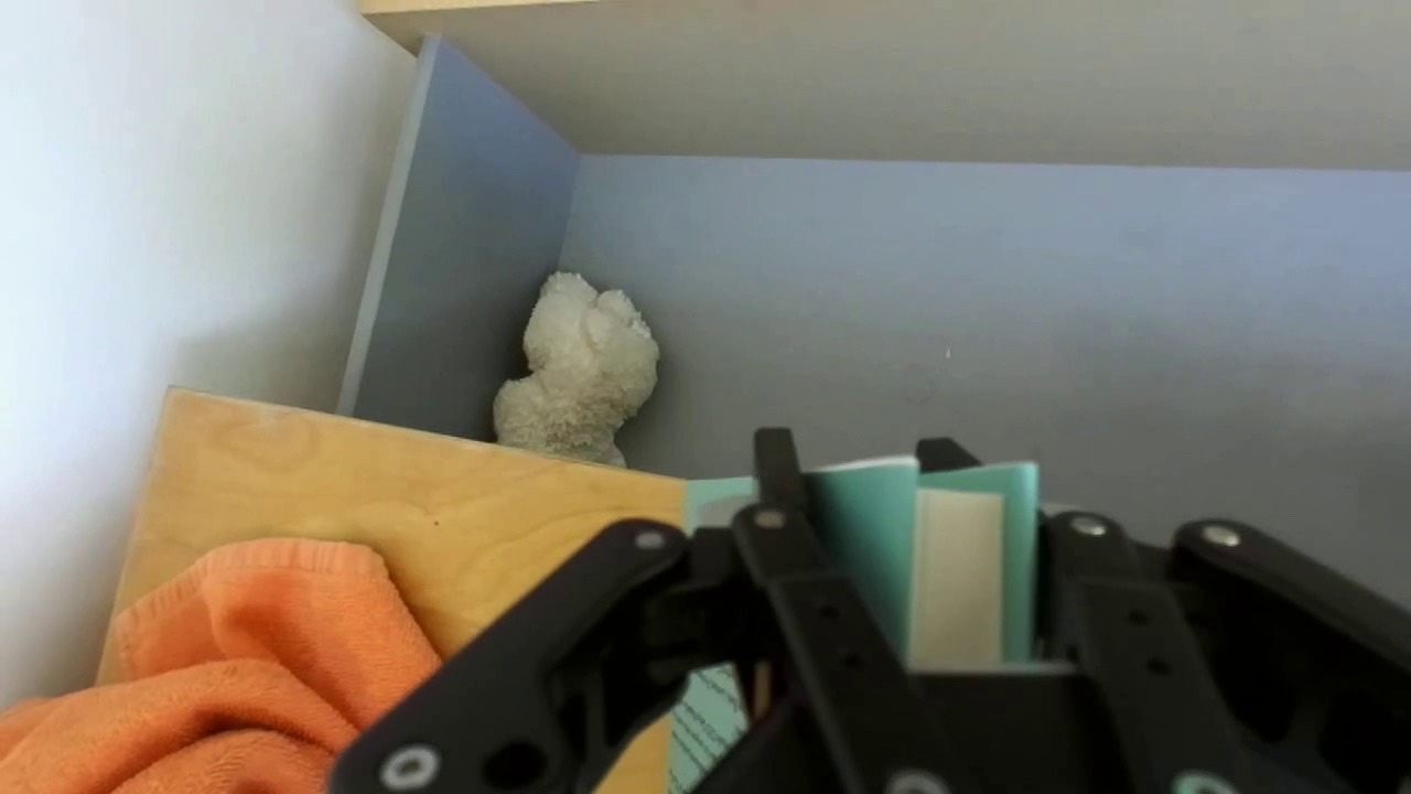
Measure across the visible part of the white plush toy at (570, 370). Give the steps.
Real size ≈ 8.1 cm
Edge pixels: (526, 354), (646, 400)
Size in the image = √((646 - 526)² + (400 - 354)²) = 129 px
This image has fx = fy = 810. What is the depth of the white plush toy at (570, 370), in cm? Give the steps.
Distance = focal length · real size / size in the image = 810 · 8.1 / 129 = 50.9 cm
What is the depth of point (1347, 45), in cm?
32.4
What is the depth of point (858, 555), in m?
0.14
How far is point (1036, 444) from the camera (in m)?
0.46
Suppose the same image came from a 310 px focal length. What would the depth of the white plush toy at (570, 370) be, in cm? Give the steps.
Distance = focal length · real size / size in the image = 310 · 8.1 / 129 = 19.5 cm
